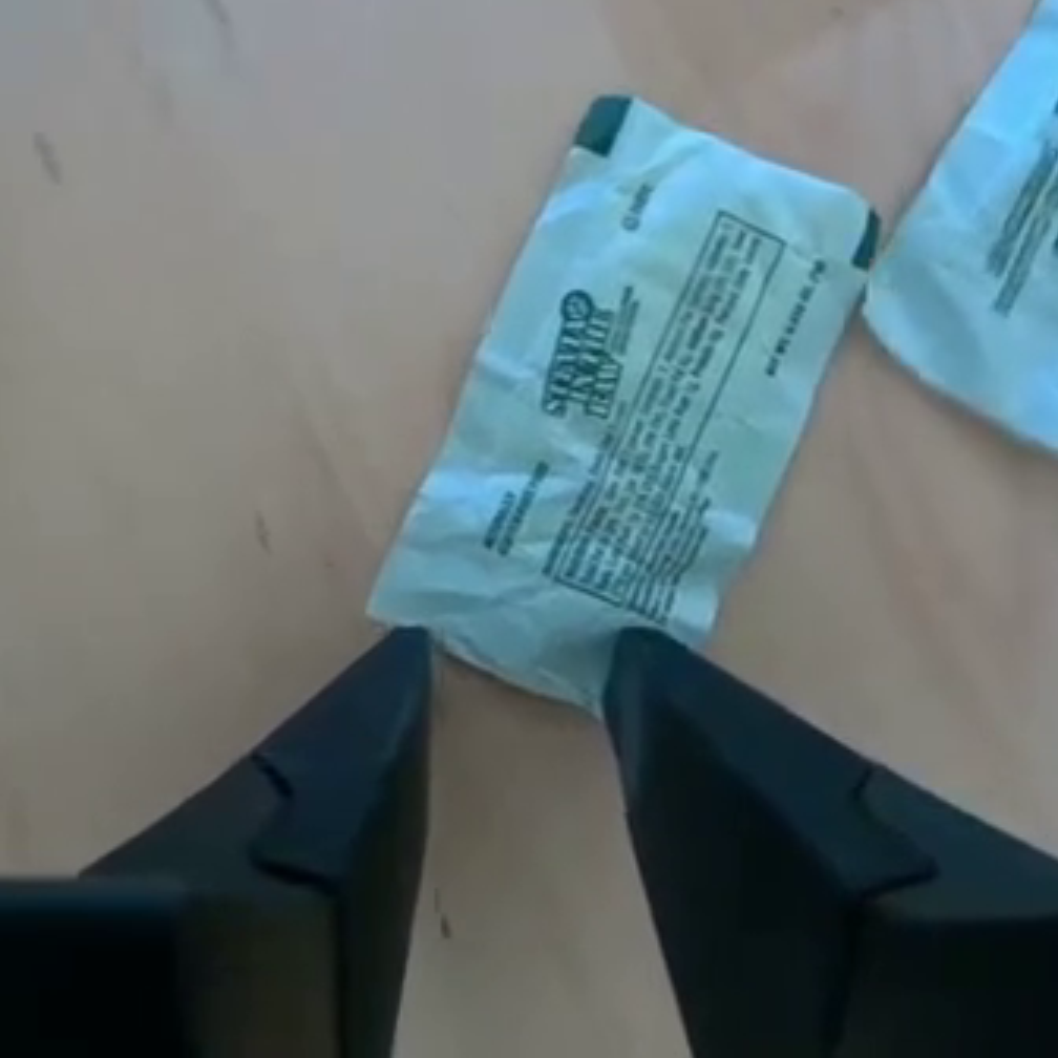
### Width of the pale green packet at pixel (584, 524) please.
roughly 0.032 m

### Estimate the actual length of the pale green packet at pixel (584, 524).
roughly 0.056 m

